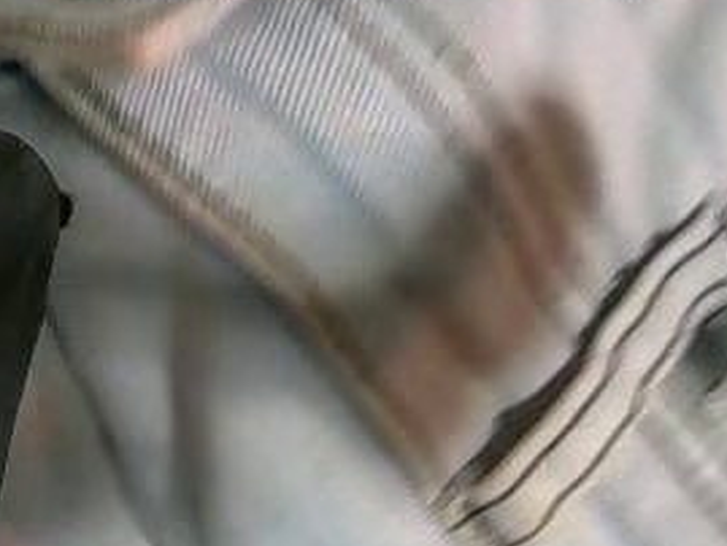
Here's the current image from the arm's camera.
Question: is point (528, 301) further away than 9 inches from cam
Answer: no

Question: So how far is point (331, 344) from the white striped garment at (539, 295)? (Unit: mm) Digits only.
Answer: 26

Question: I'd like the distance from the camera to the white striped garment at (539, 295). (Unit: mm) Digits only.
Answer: 128

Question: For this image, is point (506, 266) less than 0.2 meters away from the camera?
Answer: yes

